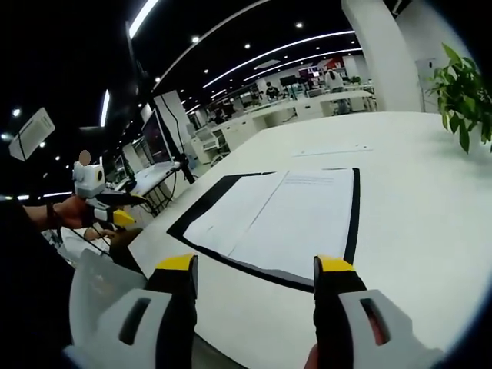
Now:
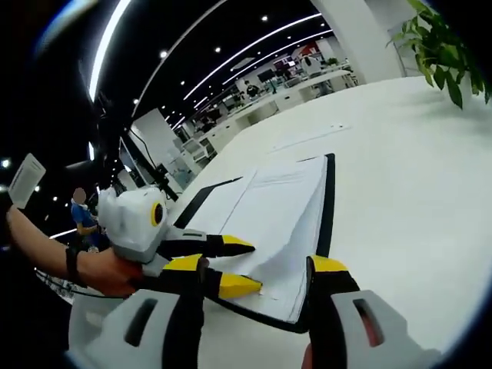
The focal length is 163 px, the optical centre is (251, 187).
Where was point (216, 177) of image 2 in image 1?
[237, 168]
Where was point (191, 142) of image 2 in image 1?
[204, 130]
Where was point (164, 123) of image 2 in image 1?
[179, 106]
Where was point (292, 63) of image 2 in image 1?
[316, 74]
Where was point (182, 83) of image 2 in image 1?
[206, 71]
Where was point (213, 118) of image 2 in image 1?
[227, 112]
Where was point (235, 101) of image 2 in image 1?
[252, 100]
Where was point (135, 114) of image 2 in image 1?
[154, 91]
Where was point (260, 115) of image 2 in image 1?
[277, 118]
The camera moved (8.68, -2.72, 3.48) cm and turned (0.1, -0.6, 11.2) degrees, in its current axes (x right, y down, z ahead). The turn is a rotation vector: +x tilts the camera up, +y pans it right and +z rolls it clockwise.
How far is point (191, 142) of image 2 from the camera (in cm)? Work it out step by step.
Same point in image 1: (204, 130)
Lens distortion: too large to triangulate
Estimated depth ≈ 315.7 cm
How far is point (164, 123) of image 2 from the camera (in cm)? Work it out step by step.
Same point in image 1: (179, 106)
Lens distortion: too large to triangulate
Estimated depth ≈ 416.8 cm
